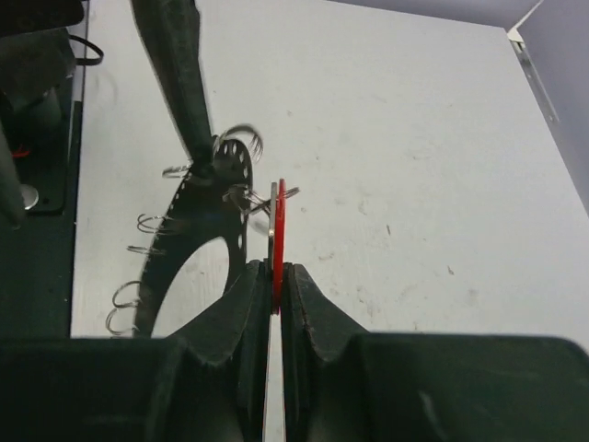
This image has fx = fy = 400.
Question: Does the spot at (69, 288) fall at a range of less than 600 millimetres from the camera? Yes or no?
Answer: Yes

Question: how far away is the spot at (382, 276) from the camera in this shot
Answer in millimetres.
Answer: 464 millimetres

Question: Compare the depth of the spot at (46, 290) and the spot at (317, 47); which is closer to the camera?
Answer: The spot at (46, 290)

